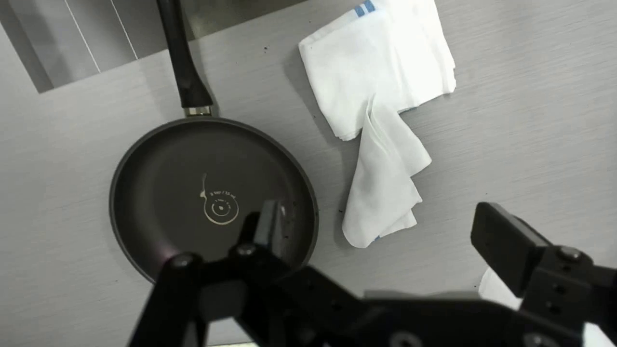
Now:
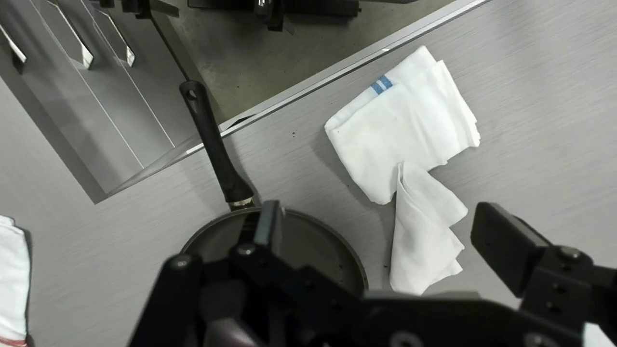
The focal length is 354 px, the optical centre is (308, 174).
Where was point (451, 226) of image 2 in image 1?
[412, 176]
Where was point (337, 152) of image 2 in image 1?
[308, 73]
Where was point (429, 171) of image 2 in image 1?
[399, 113]
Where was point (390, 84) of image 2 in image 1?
[373, 8]
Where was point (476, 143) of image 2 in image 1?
[451, 91]
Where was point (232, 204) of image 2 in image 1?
[188, 110]
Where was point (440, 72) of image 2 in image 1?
[427, 4]
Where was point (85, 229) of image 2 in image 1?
[24, 120]
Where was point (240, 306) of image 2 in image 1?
on the gripper
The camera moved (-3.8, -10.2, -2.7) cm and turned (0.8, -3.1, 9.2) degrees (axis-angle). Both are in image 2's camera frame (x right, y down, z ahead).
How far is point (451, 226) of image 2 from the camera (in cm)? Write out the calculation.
In image 1: (412, 176)
Lens distortion: small
Corrected for the turn = (412, 176) rotated by (-0.8, 3.1, -9.2) degrees = (432, 163)
Disparity in y = 163 − 226 = -63 px
Pixels from centre = 163 − 174 = -11 px
Depth = (focal length × move down − pixels from centre × move ahead) ÷ disparity = (354 × (-10.2) − (-11) × (-2.7)) ÷ (-63) = (-3610.8 − 29.7) ÷ (-63) = -3640.5 ÷ (-63) = 57.8 cm
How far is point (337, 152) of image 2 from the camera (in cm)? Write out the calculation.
In image 1: (308, 73)
Lens distortion: small
Corrected for the turn = (308, 73) rotated by (-0.8, 3.1, -9.2) degrees = (311, 78)
Disparity in y = 78 − 152 = -74 px
Pixels from centre = 78 − 174 = -96 px
Depth = (focal length × move down − pixels from centre × move ahead) ÷ disparity = (354 × (-10.2) − (-96) × (-2.7)) ÷ (-74) = (-3610.8 − 259.2) ÷ (-74) = -3870 ÷ (-74) = 52.3 cm
